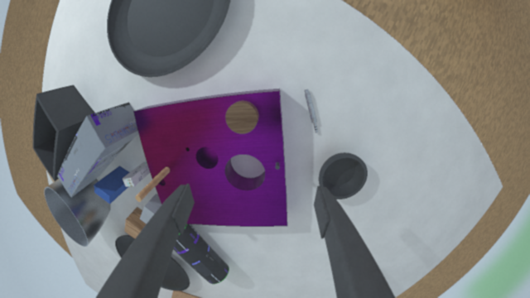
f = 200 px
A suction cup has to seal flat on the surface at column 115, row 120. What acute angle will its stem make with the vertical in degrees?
about 90 deg

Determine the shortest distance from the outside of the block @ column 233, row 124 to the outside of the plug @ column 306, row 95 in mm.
about 28 mm

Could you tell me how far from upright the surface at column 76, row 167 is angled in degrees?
about 90 deg

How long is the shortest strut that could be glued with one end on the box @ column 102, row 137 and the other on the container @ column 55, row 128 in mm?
about 7 mm

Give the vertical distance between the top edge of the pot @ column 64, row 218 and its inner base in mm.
about 92 mm

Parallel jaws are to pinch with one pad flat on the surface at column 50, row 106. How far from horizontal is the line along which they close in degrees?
about 0 deg

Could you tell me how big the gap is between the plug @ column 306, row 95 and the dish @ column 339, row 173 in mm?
about 34 mm

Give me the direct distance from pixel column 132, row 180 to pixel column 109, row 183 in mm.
about 67 mm

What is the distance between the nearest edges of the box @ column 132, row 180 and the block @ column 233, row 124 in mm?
about 16 mm

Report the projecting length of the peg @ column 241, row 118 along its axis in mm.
about 11 mm

